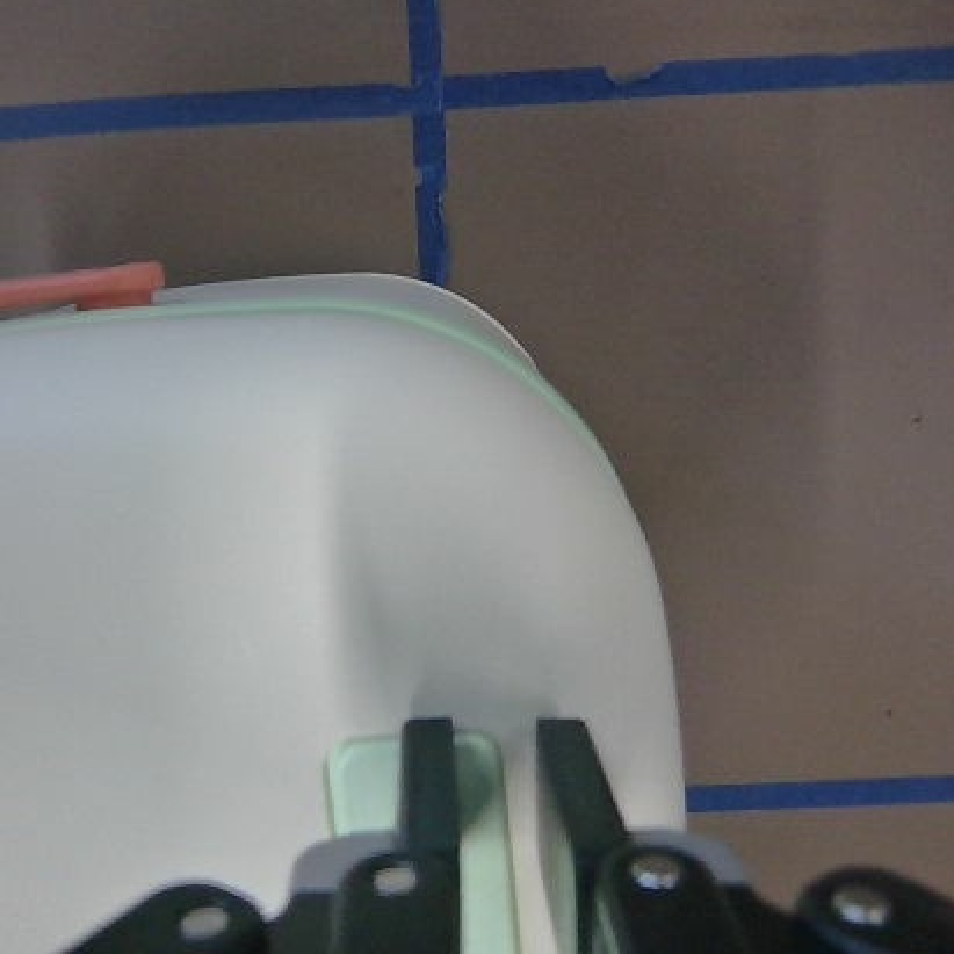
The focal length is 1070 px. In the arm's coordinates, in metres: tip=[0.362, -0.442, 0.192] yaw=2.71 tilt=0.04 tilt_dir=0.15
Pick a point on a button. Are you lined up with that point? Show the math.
Button: at (358, 790)
Spot straight below the gripper: (493, 775)
Gap right in the picture ≈ -0.022 m
Gap up in the picture ≈ -0.002 m
Picture right, in the arm's axes = (cos(yaw), sin(yaw)) = (cos(2.71), sin(2.71)) = (-0.908, 0.418)
Picture up, in the arm's axes = (-sin(yaw), cos(yaw)) = (-0.418, -0.908)
Move = gap right · picture right + gap up · picture up = -0.022 · (-0.908, 0.418) + (-0.002) · (-0.418, -0.908) = (0.021, -0.007) m
Target = tip + move = (0.362, -0.442) + (0.021, -0.007) = (0.383, -0.449) m
Length of the move = √(0.021² + (-0.007)²) = 0.022 m
Lined up (within 0.02 m)? 0.022 ≥ 0.02, so no
